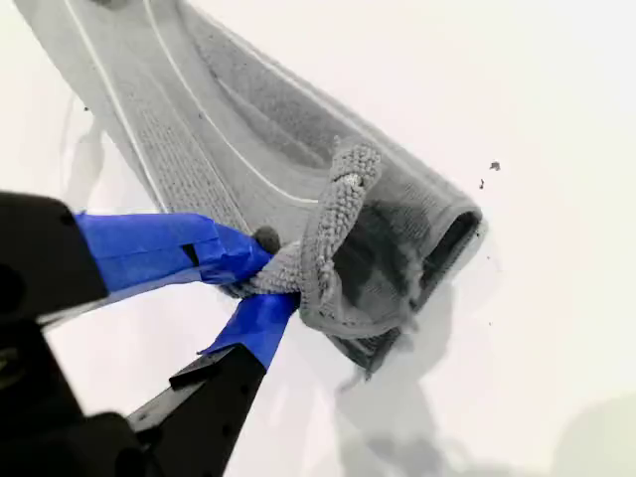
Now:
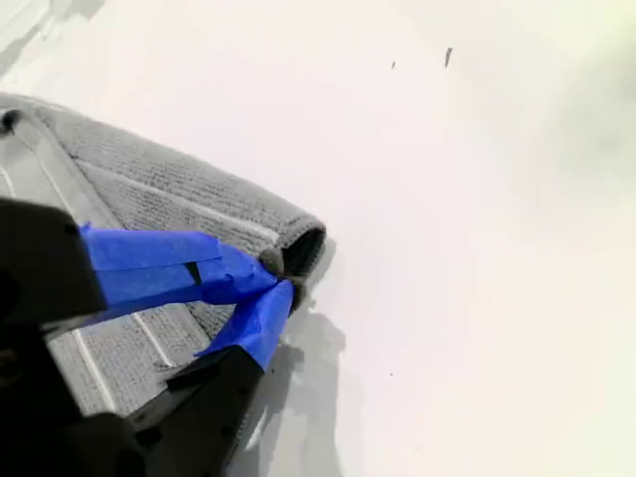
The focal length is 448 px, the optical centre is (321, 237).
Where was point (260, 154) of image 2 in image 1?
[454, 105]
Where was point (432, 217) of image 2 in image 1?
out of view
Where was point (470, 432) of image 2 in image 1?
out of view
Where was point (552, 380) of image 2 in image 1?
out of view
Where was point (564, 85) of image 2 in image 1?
out of view
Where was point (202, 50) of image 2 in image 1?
out of view
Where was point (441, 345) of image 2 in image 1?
out of view
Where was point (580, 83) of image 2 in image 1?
out of view
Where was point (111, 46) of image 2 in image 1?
out of view
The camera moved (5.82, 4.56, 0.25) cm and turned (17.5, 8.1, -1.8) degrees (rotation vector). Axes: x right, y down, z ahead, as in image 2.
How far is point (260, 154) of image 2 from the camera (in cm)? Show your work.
Match in image 1: (454, 105)
Lens distortion: small
Corrected for the turn = (454, 105) rotated by (-17.5, -8.1, 1.8) degrees = (385, 250)
Disparity in x = 385 - 260 = 125 px
Pixels from centre = 385 - 321 = 64 px
Depth = (focal length × move right - pixels from centre × move ahead) / disparity = (448 × 5.82 - 64 × 0.25) / 125 = (2607.36 - 16) / 125 = 2591.36 / 125 = 20.7 cm
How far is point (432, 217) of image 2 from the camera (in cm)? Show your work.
Match in image 1: out of view, so can't triangulate
Depth by eye ≈ 15.6 cm
